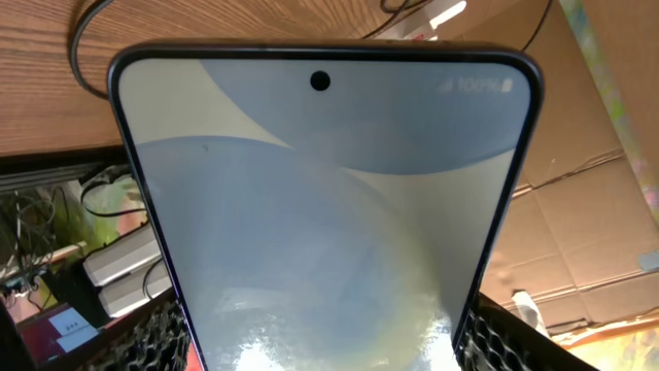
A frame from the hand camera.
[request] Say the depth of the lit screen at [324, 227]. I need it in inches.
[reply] 2.8 inches, roughly.
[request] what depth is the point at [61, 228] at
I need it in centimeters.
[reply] That's 129.2 centimeters.
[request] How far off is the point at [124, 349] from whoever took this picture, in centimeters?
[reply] Its depth is about 6.4 centimeters.
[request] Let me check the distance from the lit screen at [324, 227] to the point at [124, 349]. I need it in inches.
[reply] Best guess: 1.8 inches.
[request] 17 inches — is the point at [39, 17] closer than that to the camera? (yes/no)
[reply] yes
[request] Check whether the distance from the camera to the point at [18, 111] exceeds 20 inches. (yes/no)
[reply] no
